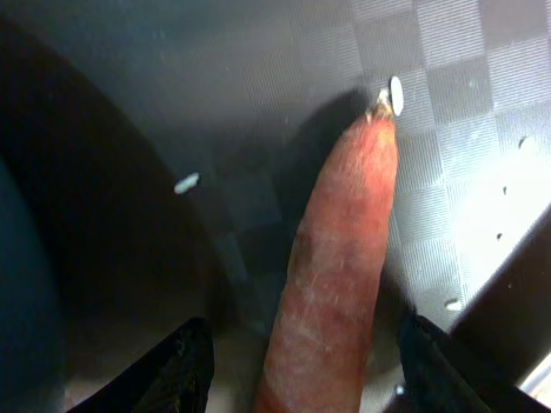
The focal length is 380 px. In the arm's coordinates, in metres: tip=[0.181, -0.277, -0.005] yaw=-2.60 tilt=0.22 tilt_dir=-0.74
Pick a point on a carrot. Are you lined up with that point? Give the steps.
Carrot: at (319, 342)
Going straight down, the gripper lands at: (299, 337)
Gap right in the image ~ 0.006 m
Gap up in the image ~ 0.012 m
Image right, in the arm's axes = (cos(yaw), sin(yaw)) = (cos(-2.60), sin(-2.60)) = (-0.857, -0.516)
Image up, in the arm's axes = (-sin(yaw), cos(yaw)) = (0.516, -0.857)
Move = gap right * image right + gap up * image up = 0.006 * (-0.857, -0.516) + 0.012 * (0.516, -0.857) = (0.001, -0.013) m
Goal = tip + move = (0.181, -0.277) + (0.001, -0.013) = (0.182, -0.290) m
Length of the move = sqrt(0.001**2 + (-0.013)**2) = 0.013 m
Lined up (within 0.02 m)? 0.013 < 0.02, so yes
